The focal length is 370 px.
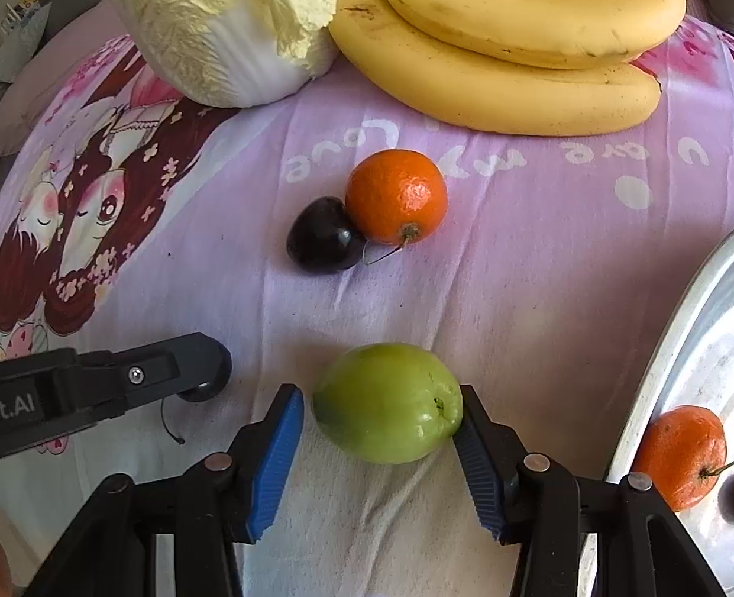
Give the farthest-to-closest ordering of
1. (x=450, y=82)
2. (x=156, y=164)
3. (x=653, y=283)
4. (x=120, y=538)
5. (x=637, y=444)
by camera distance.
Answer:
(x=156, y=164)
(x=450, y=82)
(x=653, y=283)
(x=637, y=444)
(x=120, y=538)

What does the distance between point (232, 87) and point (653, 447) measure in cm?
23.0

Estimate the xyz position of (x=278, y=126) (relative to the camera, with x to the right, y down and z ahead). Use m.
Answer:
(-0.047, -0.090, 0.173)

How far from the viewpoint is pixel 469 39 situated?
0.11 meters

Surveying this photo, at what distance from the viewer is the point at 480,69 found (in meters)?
0.12

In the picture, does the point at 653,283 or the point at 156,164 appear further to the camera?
the point at 156,164

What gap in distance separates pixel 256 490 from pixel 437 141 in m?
0.15

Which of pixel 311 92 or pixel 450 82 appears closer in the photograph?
pixel 450 82

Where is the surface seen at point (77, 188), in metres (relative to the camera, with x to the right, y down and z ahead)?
(-0.237, -0.089, 0.217)

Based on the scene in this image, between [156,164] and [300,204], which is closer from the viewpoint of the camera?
[300,204]

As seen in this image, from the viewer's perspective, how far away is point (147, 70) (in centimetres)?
24.4

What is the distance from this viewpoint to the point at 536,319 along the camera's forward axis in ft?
0.39

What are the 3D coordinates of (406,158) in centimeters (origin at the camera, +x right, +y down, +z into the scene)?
(1.4, -4.9, 12.0)

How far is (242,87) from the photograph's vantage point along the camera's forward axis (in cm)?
15.2

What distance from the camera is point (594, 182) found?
4.98 inches

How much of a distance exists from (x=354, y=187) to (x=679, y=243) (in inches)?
5.31

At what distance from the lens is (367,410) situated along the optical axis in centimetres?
9.5

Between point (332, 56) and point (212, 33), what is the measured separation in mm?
76

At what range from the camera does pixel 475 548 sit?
10.2cm

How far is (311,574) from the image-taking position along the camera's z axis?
112mm

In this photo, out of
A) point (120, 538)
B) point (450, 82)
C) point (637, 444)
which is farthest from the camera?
point (450, 82)

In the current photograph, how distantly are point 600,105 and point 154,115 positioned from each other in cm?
28.1

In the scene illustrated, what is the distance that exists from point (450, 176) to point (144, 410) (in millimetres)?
181
